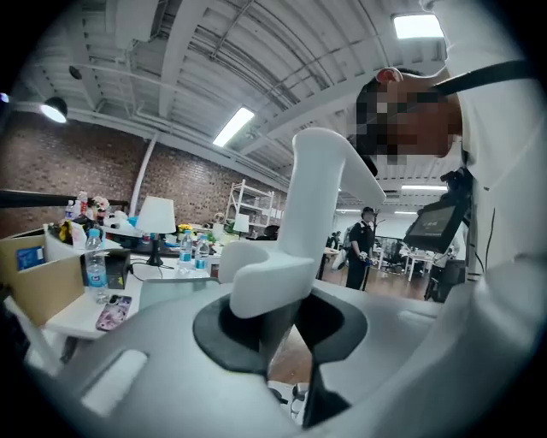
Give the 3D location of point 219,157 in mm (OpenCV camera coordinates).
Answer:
(-1420, -1460, 2968)

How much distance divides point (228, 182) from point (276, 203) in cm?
178.2

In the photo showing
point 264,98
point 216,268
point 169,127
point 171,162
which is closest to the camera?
point 216,268

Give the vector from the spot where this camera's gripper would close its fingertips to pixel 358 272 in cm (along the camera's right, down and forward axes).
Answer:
(129.6, 84.3, 161.4)

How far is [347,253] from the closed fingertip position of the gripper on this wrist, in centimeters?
226.4

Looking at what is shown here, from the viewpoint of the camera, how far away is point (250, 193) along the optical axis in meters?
3.44

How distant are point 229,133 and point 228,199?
1.76 m

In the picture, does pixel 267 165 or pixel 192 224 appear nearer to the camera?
pixel 192 224

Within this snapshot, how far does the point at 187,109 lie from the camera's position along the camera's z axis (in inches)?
70.04

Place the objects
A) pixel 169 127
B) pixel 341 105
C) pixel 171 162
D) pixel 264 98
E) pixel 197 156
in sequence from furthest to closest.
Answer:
pixel 197 156 > pixel 171 162 > pixel 169 127 > pixel 264 98 > pixel 341 105

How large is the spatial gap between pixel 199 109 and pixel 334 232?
529.4 cm

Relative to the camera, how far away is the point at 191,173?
2.58m

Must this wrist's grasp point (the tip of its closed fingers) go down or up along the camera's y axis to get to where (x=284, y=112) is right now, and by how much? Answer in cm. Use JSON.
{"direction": "up", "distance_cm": 175.9}

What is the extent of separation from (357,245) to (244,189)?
265.1 cm

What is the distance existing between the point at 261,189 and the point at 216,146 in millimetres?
1794

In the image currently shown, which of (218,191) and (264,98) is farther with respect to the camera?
(218,191)

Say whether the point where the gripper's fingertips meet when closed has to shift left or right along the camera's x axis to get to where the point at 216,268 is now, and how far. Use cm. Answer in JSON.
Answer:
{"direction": "left", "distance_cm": 52.0}

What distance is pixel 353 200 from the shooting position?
13.366ft

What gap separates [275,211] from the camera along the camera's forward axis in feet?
14.31

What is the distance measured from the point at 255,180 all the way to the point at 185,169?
1.91m

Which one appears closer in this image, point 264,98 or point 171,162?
point 264,98

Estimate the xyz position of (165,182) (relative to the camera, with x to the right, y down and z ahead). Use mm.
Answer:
(-2321, -692, 2203)

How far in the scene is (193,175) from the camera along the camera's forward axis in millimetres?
2611

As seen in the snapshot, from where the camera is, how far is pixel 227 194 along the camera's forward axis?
3210mm

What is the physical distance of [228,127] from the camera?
1655 mm

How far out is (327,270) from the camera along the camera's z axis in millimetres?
3366

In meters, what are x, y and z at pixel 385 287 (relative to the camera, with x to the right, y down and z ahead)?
(2.674, 1.751, 2.343)
